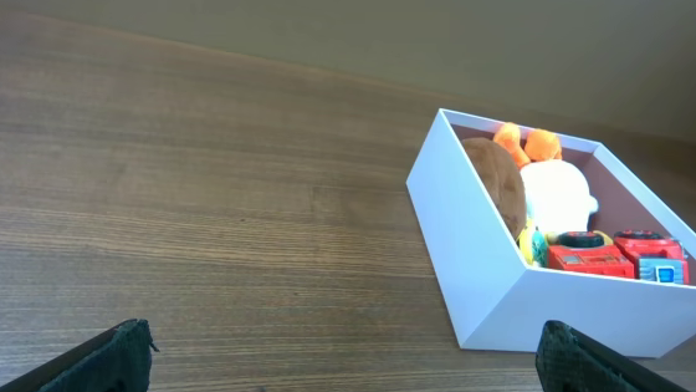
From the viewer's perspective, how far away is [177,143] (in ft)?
1.26

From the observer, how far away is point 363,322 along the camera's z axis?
11.33 inches

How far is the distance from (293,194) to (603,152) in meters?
0.32

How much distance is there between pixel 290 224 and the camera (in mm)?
343

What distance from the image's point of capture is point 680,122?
0.78 meters

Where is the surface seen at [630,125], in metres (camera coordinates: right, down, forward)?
(0.540, -0.135, 0.766)

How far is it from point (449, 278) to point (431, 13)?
16.66 inches

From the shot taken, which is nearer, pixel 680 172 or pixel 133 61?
pixel 133 61

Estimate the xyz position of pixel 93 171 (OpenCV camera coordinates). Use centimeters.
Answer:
(-21.0, -2.1, 33.1)

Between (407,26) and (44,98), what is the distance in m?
0.46

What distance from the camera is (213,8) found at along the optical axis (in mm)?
537

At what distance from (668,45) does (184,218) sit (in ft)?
2.60

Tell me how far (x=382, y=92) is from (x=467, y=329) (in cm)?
39.9

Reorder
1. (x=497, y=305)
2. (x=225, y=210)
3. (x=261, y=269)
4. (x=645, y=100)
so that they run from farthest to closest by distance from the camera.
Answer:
1. (x=645, y=100)
2. (x=225, y=210)
3. (x=261, y=269)
4. (x=497, y=305)

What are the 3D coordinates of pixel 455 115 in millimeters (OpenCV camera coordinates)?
(101, -76, 381)

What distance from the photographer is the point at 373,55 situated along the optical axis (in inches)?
24.04

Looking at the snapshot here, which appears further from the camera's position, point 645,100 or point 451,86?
point 645,100

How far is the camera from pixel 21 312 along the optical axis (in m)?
0.23

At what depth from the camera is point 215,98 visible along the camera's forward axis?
1.526ft

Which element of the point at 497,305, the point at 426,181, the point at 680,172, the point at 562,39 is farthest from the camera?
the point at 680,172

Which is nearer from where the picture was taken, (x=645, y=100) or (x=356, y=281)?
(x=356, y=281)

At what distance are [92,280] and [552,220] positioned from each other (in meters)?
0.37

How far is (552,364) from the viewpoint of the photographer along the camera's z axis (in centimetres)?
8.8
